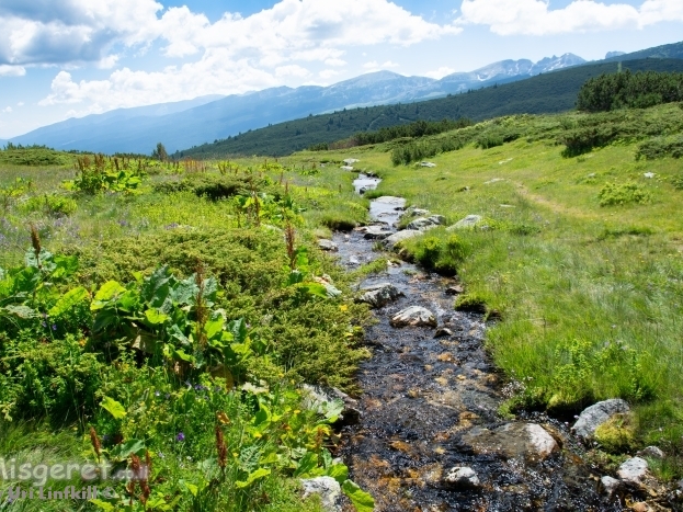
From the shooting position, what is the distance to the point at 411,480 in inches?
200

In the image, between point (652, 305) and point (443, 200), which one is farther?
point (443, 200)

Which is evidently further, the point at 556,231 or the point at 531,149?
the point at 531,149

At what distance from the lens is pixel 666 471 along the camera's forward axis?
470cm

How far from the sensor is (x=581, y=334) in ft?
24.0

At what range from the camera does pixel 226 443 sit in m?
4.31

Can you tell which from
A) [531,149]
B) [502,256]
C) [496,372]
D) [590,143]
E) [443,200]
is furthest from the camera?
[531,149]

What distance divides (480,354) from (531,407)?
1.60 meters

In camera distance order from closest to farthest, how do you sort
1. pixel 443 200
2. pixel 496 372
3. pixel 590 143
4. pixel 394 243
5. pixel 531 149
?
pixel 496 372 < pixel 394 243 < pixel 443 200 < pixel 590 143 < pixel 531 149

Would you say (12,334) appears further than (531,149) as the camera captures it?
No

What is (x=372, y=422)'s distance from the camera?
20.1 ft

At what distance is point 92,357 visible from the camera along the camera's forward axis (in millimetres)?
4635

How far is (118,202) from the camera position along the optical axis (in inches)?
584

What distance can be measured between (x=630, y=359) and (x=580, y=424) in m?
1.40

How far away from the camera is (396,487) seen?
4.97 metres

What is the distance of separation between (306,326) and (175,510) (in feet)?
13.7

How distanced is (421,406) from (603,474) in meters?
2.31

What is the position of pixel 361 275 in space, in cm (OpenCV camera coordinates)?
(52, 52, 1180)

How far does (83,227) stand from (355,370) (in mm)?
7639

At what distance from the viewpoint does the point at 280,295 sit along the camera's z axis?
7.99 metres

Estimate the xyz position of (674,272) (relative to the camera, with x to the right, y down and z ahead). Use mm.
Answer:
(6845, 337, 9232)

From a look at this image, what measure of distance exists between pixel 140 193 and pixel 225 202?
3.02 metres

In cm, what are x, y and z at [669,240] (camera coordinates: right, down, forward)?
(858, -40, 1176)
